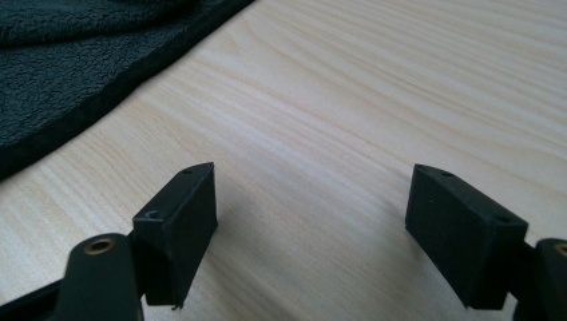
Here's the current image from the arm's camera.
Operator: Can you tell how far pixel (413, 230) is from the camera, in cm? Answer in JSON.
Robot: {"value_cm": 9.4}
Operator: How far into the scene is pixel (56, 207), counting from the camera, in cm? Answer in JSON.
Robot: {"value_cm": 10.7}
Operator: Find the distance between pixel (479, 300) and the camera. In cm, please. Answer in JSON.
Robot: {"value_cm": 6.4}
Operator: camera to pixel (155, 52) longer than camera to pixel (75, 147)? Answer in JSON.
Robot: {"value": true}
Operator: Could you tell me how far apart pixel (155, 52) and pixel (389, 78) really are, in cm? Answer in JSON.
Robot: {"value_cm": 11.7}
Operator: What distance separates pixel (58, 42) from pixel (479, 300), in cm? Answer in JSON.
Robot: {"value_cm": 20.4}
